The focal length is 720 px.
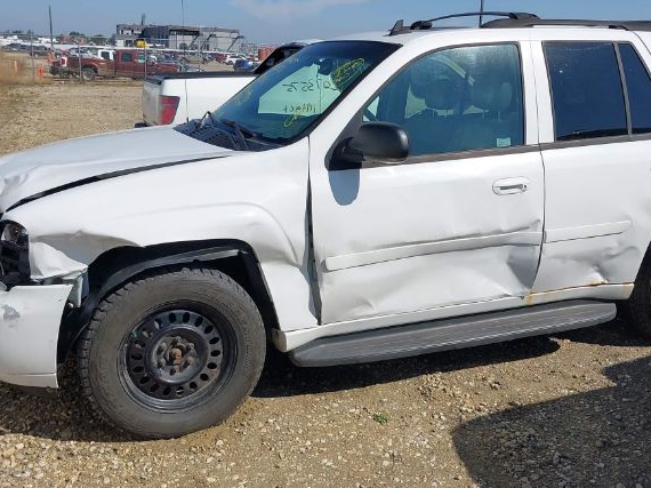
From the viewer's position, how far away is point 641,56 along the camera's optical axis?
13.8ft

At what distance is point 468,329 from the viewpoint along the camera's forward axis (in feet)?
12.5

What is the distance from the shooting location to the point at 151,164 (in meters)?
3.37

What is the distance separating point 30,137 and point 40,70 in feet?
88.1

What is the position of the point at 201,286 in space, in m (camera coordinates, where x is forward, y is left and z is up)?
(3.32, 0.56, -0.19)

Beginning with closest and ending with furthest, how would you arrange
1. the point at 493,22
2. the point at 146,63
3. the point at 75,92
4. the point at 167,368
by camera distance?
the point at 167,368, the point at 493,22, the point at 75,92, the point at 146,63

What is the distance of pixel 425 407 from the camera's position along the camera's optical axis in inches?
152

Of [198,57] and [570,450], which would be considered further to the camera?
[198,57]

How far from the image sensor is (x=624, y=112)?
411 centimetres

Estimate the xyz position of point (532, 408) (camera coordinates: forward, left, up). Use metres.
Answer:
(3.85, -1.12, -0.89)

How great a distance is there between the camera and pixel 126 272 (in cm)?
320

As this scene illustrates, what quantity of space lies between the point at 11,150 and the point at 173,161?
32.9 feet

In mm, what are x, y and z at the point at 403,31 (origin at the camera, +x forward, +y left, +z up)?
(4191, -461, 1250)

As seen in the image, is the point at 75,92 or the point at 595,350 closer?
the point at 595,350

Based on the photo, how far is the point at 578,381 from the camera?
416 centimetres

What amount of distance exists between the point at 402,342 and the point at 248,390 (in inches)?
31.6

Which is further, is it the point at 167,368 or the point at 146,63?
the point at 146,63

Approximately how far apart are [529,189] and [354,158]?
1020 millimetres

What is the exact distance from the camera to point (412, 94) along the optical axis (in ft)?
12.2

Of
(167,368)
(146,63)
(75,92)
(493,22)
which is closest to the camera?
(167,368)

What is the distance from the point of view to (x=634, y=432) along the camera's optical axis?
11.8 feet

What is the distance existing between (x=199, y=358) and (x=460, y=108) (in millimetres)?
1860

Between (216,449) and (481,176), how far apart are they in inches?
73.8
